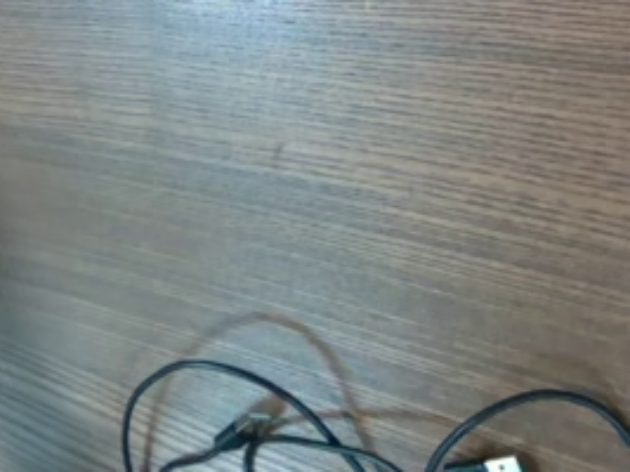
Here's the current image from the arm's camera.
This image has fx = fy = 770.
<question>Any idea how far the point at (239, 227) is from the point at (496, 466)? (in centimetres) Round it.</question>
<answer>about 14 cm</answer>
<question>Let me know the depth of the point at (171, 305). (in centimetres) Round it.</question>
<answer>about 35 cm</answer>
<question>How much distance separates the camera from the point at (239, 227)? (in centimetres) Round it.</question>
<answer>about 32 cm</answer>
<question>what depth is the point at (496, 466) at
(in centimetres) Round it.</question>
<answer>about 29 cm</answer>
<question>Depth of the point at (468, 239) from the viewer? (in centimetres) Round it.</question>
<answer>about 28 cm</answer>
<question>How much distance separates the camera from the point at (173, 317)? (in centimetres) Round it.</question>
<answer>about 35 cm</answer>
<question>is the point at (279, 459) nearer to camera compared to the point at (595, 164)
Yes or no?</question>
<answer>no</answer>
